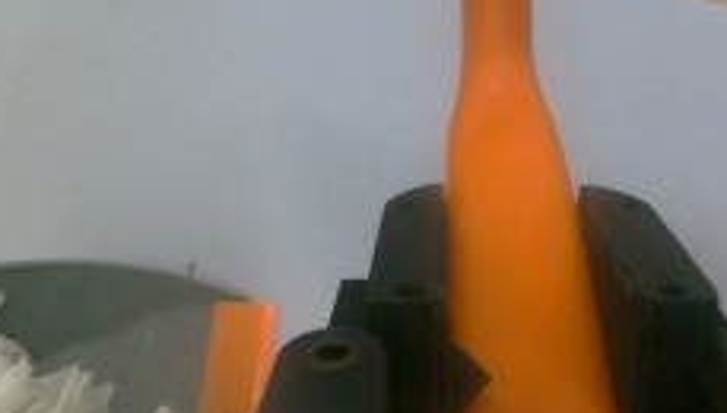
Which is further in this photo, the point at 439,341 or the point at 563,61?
the point at 563,61

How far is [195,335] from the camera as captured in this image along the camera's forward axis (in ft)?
0.654

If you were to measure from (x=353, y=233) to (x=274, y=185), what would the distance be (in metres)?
0.037

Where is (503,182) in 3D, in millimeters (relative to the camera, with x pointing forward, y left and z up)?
(110, -23, 4)

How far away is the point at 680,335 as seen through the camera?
0.237ft

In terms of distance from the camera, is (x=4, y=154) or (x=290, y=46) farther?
(x=290, y=46)

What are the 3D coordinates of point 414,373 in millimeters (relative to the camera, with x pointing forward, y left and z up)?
(78, -6, -19)

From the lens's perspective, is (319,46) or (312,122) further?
(319,46)

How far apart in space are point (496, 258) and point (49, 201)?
0.200 m

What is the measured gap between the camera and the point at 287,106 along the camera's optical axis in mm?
270

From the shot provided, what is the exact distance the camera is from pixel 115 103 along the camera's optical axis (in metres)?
0.286

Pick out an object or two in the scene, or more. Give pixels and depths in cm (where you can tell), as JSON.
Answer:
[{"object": "pan", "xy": [106, 300]}, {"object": "handle", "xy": [509, 189], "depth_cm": 10.9}]

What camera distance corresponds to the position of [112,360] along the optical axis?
0.647ft

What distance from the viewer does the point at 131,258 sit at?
0.228 metres

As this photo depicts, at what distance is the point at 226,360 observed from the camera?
0.193 m

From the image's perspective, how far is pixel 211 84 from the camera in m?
0.286

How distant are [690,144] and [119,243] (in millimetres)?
194

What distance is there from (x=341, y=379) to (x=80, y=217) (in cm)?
19.9
